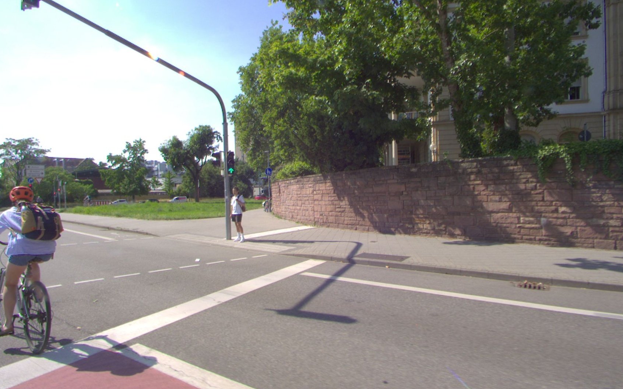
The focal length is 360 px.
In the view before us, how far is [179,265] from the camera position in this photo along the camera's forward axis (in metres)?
8.40

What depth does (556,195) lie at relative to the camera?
31.2 feet

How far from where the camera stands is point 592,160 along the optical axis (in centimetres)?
901

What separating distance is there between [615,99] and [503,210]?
21986mm

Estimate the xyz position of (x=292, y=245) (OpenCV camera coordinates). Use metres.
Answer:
(-0.62, 1.56, 11.52)

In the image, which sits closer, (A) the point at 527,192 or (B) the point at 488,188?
(A) the point at 527,192

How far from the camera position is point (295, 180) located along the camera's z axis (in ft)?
62.5

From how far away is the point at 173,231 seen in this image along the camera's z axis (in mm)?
16182

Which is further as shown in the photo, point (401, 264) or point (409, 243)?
point (409, 243)

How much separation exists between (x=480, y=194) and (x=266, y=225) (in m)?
10.3

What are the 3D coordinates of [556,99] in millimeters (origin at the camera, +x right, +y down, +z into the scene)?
(6244, -2328, 9494)

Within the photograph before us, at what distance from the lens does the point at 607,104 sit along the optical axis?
25501mm

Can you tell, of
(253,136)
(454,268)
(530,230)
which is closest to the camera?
(454,268)

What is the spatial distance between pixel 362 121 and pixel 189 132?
44341 millimetres

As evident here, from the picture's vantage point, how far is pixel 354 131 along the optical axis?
14.7m

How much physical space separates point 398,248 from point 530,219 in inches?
141

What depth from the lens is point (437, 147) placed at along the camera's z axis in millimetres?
27385

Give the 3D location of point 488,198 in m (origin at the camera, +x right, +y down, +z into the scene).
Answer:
(5.11, 0.12, 10.65)

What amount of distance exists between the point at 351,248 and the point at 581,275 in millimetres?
5097

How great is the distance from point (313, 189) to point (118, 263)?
10034 mm

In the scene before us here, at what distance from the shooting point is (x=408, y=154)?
37.5 metres

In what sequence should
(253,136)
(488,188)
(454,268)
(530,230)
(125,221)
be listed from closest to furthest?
(454,268)
(530,230)
(488,188)
(125,221)
(253,136)

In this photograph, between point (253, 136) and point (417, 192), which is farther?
point (253, 136)
